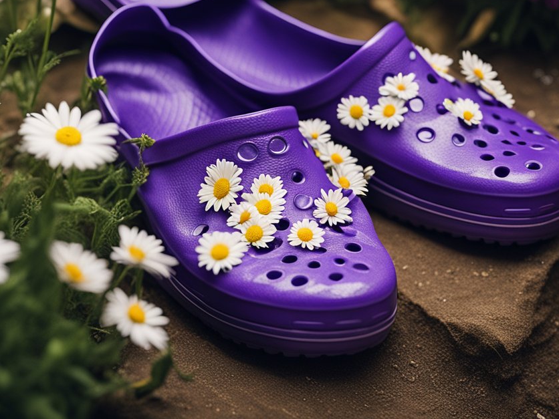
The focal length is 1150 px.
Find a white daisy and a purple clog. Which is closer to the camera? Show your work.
White daisy: pixel (69, 137), depth ≈ 43.7 cm
Purple clog: pixel (340, 81), depth ≈ 54.4 cm
Depths: 43.7 < 54.4
Answer: white daisy
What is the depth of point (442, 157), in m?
0.531
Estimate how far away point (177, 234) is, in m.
0.498
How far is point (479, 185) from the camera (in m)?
0.519
